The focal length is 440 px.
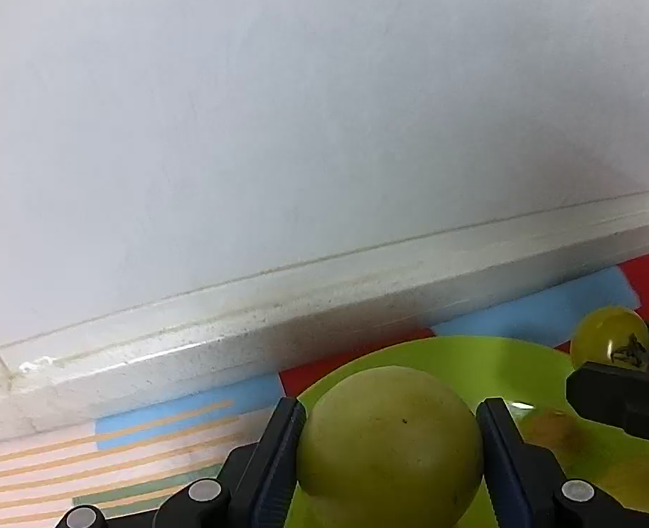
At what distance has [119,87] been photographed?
13.7cm

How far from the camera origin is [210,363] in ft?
0.681

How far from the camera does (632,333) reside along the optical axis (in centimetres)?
10.5

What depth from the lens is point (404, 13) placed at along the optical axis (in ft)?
0.497

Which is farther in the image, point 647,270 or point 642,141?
point 647,270

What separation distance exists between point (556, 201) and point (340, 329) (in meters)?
0.156

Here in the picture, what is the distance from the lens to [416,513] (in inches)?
3.14

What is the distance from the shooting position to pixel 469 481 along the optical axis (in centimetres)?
8.6

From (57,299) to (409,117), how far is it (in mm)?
180

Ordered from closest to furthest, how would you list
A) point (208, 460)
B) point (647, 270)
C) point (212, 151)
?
point (212, 151) → point (208, 460) → point (647, 270)

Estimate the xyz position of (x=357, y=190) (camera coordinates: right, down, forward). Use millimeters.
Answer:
(14, -34, 197)

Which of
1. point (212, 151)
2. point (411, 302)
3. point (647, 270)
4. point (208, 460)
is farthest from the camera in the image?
point (647, 270)

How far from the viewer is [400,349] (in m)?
0.216

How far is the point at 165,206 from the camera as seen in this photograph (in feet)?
0.564

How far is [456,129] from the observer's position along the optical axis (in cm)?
19.2

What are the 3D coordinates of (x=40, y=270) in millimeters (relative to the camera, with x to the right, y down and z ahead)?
(-128, 0, 166)

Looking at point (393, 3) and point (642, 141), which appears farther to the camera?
point (642, 141)

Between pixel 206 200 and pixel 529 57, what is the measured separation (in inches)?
6.42

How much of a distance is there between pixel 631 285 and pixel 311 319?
0.224m

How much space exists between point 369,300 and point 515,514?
15.5 cm

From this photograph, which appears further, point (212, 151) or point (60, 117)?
point (212, 151)

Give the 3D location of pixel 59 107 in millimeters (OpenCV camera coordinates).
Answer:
(-99, -58, 132)

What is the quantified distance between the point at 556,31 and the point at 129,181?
0.674 ft
